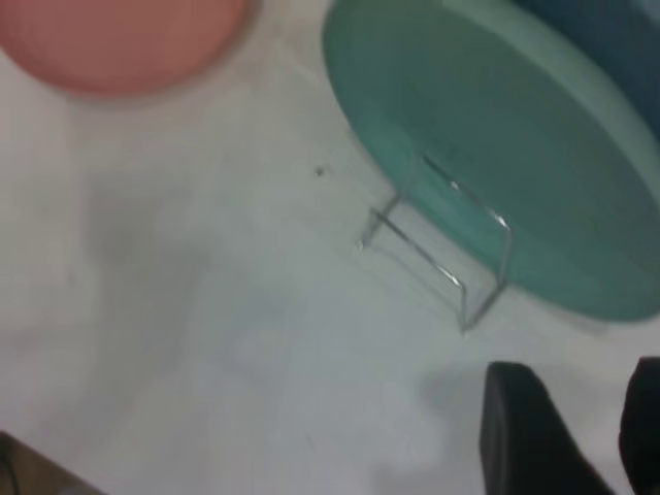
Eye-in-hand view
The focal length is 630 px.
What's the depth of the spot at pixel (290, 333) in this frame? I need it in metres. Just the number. 0.402
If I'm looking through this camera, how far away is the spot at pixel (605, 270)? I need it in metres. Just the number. 0.303
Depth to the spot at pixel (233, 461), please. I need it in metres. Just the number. 0.388
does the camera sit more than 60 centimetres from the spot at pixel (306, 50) no
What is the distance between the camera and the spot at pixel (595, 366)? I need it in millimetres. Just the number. 375
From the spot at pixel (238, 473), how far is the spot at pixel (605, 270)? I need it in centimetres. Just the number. 24.1
